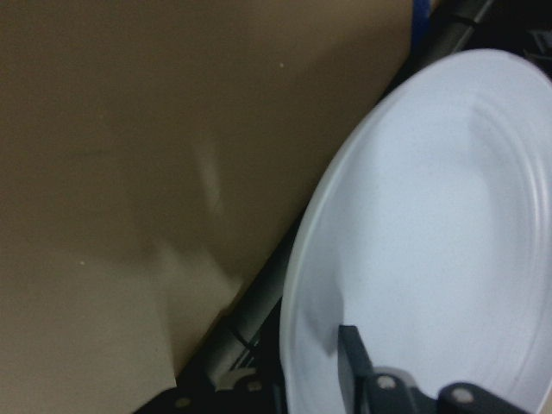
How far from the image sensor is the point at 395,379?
112 mm

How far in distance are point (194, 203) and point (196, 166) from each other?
0.016 meters

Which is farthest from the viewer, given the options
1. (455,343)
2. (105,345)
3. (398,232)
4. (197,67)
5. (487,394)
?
(455,343)

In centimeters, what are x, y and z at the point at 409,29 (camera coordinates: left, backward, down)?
(-5.6, -17.1, -7.7)

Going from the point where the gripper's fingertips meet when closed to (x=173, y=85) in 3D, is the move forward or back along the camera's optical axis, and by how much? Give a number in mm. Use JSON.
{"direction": "back", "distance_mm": 20}

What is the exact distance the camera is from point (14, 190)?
0.432ft

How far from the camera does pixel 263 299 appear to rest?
0.589ft

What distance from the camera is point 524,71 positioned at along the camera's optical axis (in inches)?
6.22

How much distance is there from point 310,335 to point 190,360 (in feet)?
0.202

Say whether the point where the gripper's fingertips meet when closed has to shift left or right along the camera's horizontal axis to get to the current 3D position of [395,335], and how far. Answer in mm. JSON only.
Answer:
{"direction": "right", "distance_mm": 49}

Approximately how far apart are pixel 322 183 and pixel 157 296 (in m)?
0.083

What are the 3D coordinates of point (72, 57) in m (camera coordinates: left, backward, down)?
(0.064, -0.124, -0.047)

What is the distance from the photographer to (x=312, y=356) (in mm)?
161

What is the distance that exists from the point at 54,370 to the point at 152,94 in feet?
0.386

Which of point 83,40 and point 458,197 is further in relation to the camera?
point 458,197

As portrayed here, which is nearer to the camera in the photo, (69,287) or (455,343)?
(69,287)

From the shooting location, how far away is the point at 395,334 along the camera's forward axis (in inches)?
8.21

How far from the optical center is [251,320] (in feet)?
0.590

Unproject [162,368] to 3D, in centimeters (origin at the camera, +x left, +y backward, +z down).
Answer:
(5.3, -18.2, 7.3)

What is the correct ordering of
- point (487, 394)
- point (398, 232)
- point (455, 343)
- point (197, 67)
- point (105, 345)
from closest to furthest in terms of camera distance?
point (487, 394) < point (197, 67) < point (105, 345) < point (398, 232) < point (455, 343)

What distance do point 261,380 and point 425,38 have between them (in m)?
0.153

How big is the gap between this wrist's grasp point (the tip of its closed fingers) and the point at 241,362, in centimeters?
3.6

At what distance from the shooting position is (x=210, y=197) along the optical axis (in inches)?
6.36

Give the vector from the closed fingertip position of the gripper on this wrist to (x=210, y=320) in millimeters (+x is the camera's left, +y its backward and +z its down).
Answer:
(44, -23, -6)

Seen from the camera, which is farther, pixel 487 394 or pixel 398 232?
pixel 398 232

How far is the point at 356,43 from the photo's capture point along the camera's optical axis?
6.42 inches

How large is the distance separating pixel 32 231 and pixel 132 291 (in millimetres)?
44
